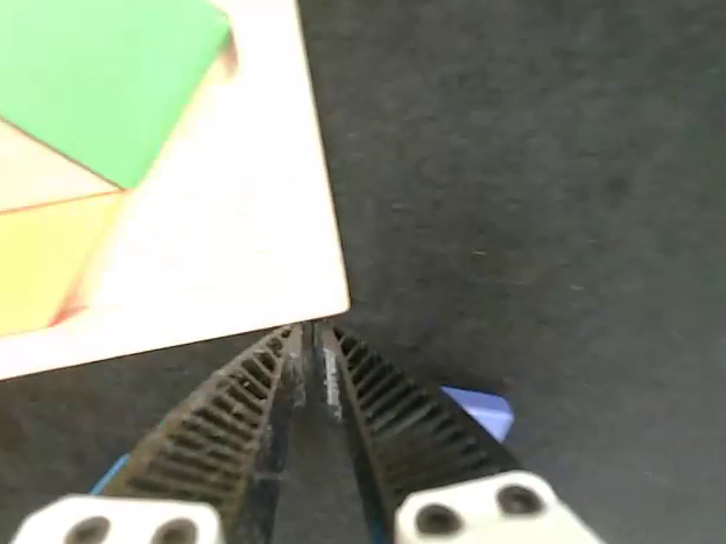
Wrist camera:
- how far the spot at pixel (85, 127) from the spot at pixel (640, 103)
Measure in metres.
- Best guess: 0.118 m.
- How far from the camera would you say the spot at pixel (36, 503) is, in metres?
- Looks like 0.150 m.
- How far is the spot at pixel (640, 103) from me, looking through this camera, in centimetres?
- Maybe 12.0 cm.
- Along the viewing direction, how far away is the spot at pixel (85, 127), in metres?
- It's about 0.102 m away.
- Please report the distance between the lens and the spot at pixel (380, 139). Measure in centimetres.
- 11.4 cm from the camera.
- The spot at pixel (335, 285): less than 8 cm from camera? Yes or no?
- no
